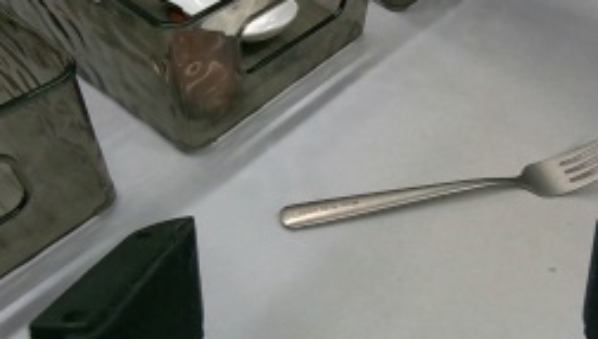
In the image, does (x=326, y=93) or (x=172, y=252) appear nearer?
(x=172, y=252)

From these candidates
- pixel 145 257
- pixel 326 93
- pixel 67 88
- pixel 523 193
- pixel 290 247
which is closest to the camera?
pixel 145 257

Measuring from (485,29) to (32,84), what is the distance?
27.6 cm

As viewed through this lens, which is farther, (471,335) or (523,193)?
(523,193)

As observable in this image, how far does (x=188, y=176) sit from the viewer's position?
25.9 cm

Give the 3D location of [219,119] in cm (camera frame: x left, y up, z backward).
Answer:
(3.9, 2.4, -26.5)

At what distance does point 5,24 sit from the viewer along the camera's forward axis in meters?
0.215

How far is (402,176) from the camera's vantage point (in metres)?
0.266

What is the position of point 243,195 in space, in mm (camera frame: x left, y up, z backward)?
(26, -13, -253)

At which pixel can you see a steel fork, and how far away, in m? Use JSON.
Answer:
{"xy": [444, 193], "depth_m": 0.256}

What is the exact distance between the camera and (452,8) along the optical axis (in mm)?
366

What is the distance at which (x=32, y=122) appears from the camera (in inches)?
7.35

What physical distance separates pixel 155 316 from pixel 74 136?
0.143 m

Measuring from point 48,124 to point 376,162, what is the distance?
5.93 inches

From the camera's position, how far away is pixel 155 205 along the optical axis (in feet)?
0.810

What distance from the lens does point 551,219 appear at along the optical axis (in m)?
0.253

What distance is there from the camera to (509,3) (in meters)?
0.376

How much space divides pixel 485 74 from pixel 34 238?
26.3cm
